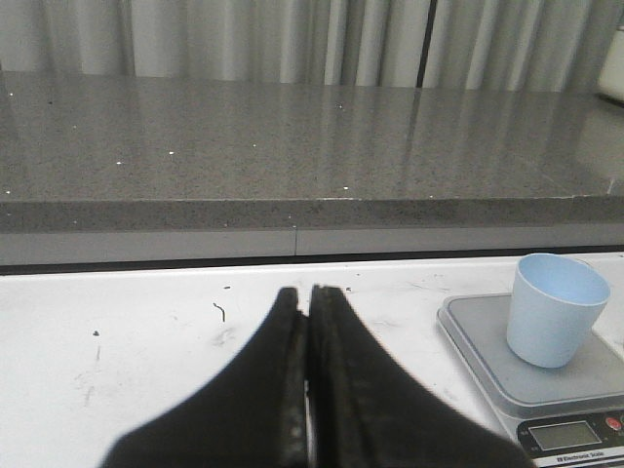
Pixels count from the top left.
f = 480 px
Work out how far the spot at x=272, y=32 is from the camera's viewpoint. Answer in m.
1.126 meters.
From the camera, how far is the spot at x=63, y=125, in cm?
76.4 centimeters.
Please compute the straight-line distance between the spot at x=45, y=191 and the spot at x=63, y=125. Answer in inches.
10.2 inches.
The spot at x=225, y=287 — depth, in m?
0.568 meters.
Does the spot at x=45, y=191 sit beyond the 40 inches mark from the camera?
No.
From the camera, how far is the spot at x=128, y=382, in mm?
432 millimeters.
